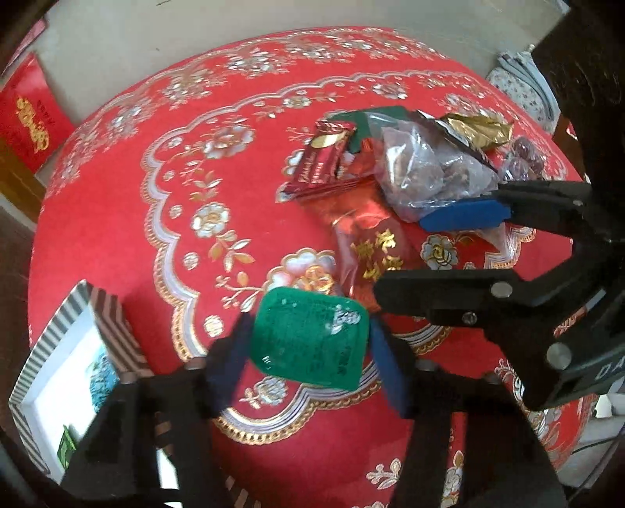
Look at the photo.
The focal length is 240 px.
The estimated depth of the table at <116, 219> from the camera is 15.5 centimeters.
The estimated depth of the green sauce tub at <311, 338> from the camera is 10.5 centimeters.
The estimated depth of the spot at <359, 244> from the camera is 12.0 centimeters.
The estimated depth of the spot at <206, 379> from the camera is 6.7 centimeters.
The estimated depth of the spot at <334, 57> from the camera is 27.1 centimeters.
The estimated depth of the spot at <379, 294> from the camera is 8.9 centimeters.
